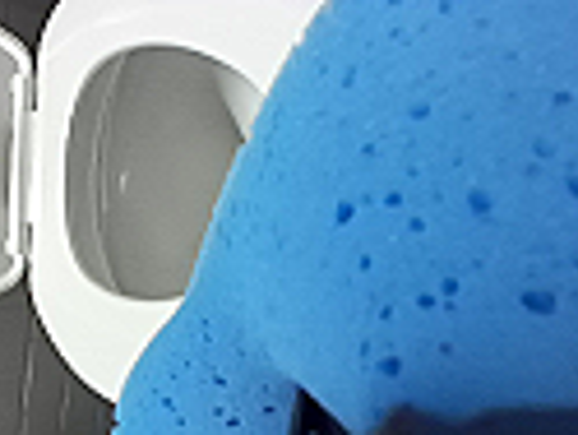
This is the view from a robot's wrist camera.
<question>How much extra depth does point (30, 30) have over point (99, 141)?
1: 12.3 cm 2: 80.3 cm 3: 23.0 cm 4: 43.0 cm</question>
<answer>3</answer>
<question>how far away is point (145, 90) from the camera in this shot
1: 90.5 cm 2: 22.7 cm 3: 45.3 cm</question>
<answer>3</answer>
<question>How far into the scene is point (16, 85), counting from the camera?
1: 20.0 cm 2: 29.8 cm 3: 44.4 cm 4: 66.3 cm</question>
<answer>3</answer>
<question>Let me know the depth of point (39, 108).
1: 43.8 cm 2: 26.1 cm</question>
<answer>1</answer>
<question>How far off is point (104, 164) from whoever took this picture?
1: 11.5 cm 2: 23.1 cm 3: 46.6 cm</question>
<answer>3</answer>
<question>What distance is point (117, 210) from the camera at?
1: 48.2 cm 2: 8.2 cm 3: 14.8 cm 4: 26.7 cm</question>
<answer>1</answer>
